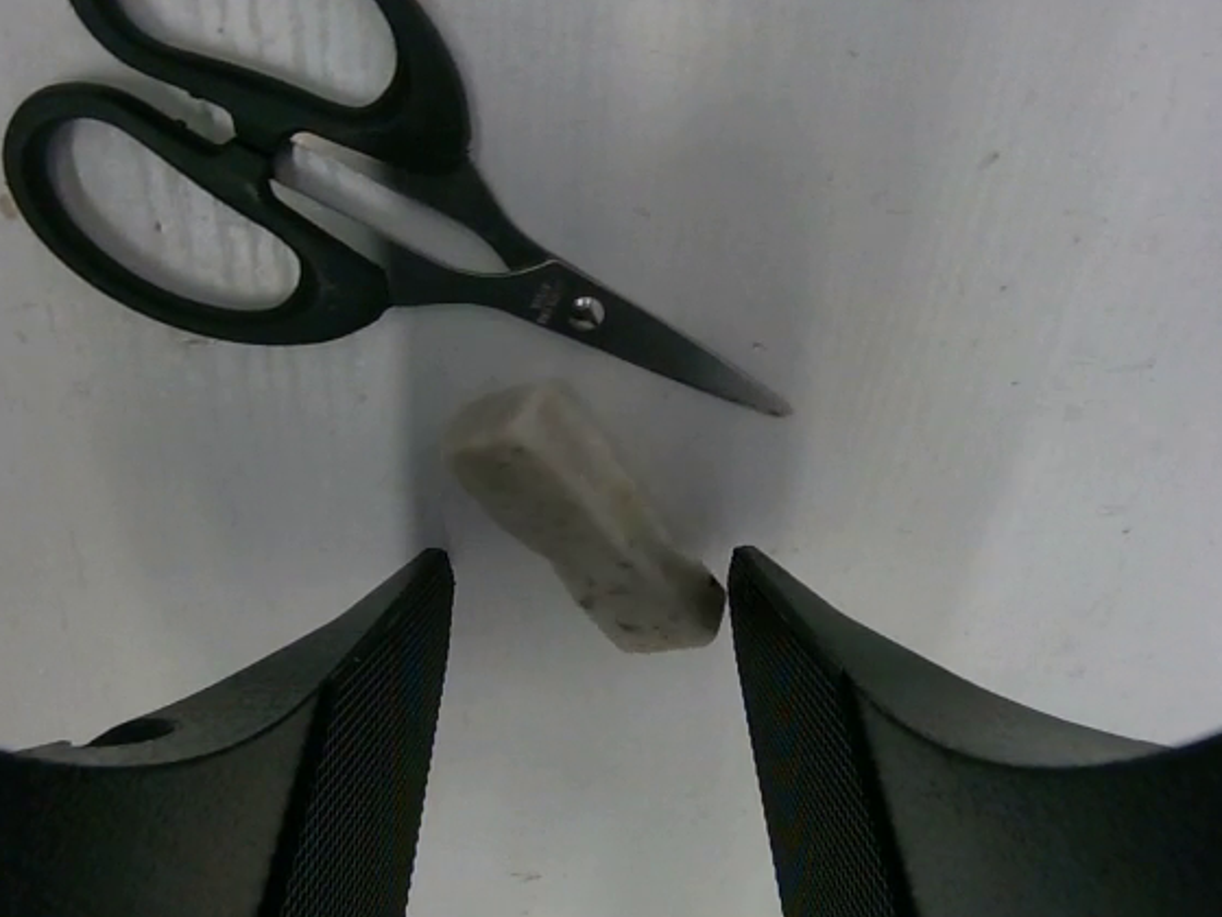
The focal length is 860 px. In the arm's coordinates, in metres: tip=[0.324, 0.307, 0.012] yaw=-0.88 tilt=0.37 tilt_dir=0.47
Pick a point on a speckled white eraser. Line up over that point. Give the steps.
Speckled white eraser: at (529, 453)
Spot straight below the gripper: (589, 542)
Gap right in the image ≈ -0.010 m
Gap up in the image ≈ 0.022 m
Image right, in the arm's axes = (cos(yaw), sin(yaw)) = (cos(-0.88), sin(-0.88)) = (0.637, -0.771)
Image up, in the arm's axes = (-sin(yaw), cos(yaw)) = (0.771, 0.637)
Move = gap right · image right + gap up · image up = -0.010 · (0.637, -0.771) + 0.022 · (0.771, 0.637) = (0.011, 0.022) m
Target = tip + move = (0.324, 0.307) + (0.011, 0.022) = (0.335, 0.329) m
Length of the move = √(0.011² + 0.022²) = 0.025 m
Lined up before the move (within 0.02 m)? 0.025 ≥ 0.02, so no
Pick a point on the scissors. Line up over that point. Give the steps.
Scissors: at (413, 129)
Spot straight below the gripper: (589, 542)
Gap right in the image ≈ -0.024 m
Gap up in the image ≈ 0.069 m
Image right, in the arm's axes = (cos(yaw), sin(yaw)) = (cos(-0.88), sin(-0.88)) = (0.637, -0.771)
Image up, in the arm's axes = (-sin(yaw), cos(yaw)) = (0.771, 0.637)
Move = gap right · image right + gap up · image up = -0.024 · (0.637, -0.771) + 0.069 · (0.771, 0.637) = (0.038, 0.062) m
Target = tip + move = (0.324, 0.307) + (0.038, 0.062) = (0.362, 0.369) m
Length of the move = √(0.038² + 0.062²) = 0.073 m
Lined up before the move (within 0.02 m)? 0.073 ≥ 0.02, so no
